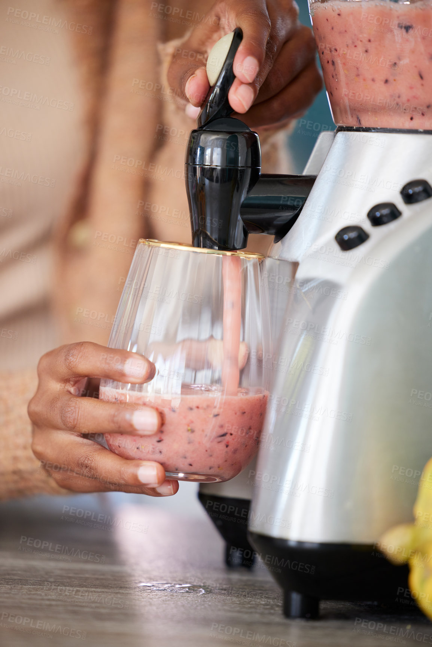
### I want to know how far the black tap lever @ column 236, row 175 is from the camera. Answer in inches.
Approximately 20.1 inches.

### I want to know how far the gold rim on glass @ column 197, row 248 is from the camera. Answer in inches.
Approximately 20.2 inches.

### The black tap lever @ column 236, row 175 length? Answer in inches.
Looks like 4.6 inches.

